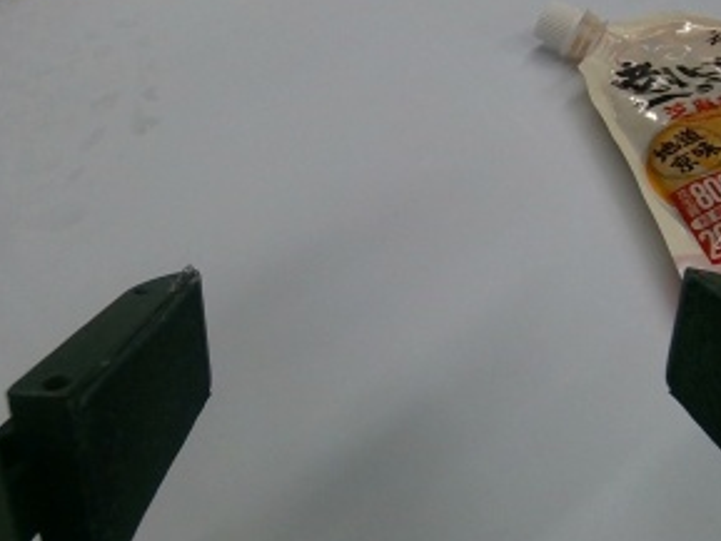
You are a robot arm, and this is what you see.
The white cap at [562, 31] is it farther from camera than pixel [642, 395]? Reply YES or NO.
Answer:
YES
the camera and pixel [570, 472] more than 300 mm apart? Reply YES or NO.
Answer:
NO
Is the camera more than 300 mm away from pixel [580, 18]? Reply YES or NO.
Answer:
NO
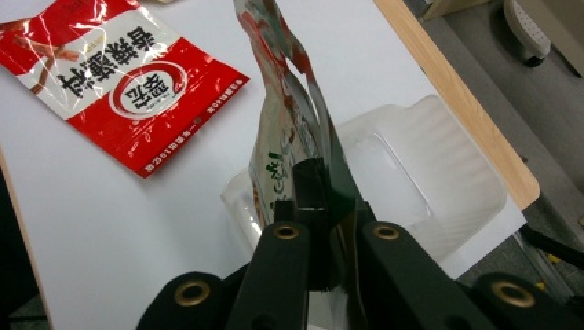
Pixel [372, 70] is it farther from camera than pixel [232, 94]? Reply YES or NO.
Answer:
YES
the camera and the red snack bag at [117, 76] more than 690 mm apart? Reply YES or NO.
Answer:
NO
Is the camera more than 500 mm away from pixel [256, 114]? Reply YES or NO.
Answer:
NO
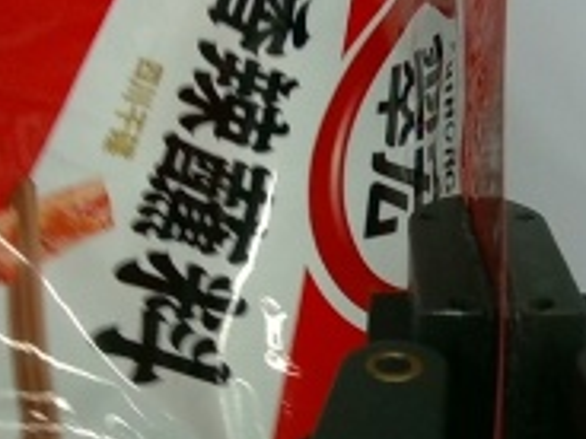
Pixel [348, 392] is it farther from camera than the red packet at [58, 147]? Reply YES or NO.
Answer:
NO
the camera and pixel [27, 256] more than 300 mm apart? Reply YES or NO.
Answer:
NO
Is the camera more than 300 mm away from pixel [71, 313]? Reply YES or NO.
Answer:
NO
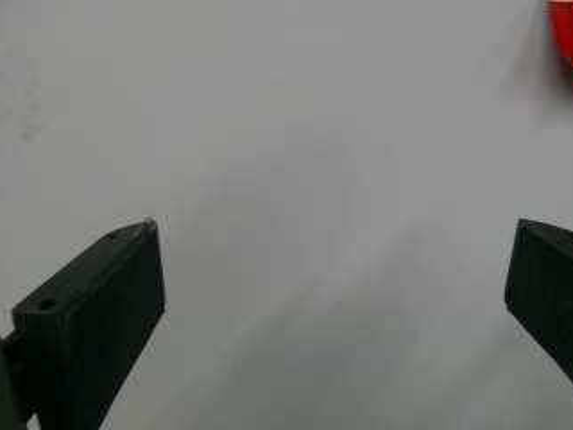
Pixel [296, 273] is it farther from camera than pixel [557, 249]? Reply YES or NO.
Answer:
YES
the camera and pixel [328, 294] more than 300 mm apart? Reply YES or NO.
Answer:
NO
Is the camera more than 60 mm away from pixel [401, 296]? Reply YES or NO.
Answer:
YES
